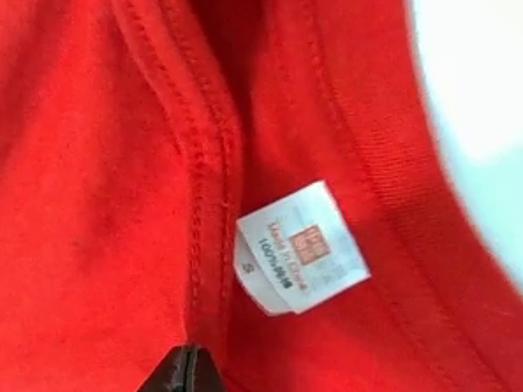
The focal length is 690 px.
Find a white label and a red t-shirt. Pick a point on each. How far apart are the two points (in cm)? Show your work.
White label: pixel (296, 246), depth ≈ 15.9 cm
Red t-shirt: pixel (184, 51), depth ≈ 14.2 cm
Gap in the image plane ≈ 4.7 cm
Depth gap = 15.9 − 14.2 = 1.7 cm
Distance = √(gap in the image plane² + depth gap²) = √(4.7² + 1.7²) = 5.0 cm
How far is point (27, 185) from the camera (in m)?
0.180
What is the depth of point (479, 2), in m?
0.130
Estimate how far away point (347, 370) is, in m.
0.170
